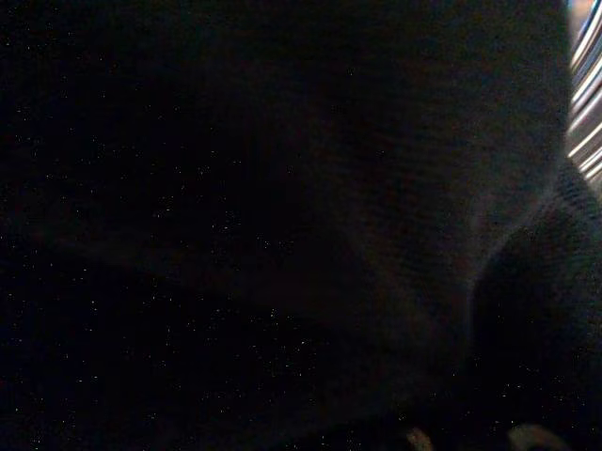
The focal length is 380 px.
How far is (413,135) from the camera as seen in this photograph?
2.25 inches

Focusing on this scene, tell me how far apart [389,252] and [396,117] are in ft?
0.069

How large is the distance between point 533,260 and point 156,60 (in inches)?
2.69

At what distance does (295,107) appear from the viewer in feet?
0.178

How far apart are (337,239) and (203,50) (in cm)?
3.3

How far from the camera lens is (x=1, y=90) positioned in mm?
44

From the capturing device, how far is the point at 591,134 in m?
0.382

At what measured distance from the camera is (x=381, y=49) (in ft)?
0.174

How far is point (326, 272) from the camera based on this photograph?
2.38 inches

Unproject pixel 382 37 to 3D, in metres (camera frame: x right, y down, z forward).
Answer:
(0.011, -0.025, 0.053)

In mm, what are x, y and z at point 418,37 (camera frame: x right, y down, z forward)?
(17, -26, 54)

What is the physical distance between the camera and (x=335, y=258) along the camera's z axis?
60mm

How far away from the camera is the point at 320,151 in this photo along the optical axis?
56 millimetres

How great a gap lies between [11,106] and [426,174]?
5.6cm

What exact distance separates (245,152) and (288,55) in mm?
15

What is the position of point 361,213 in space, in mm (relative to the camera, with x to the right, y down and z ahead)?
(10, -1, 60)

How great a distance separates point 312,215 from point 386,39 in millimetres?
27

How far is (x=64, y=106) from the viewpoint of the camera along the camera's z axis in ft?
0.160
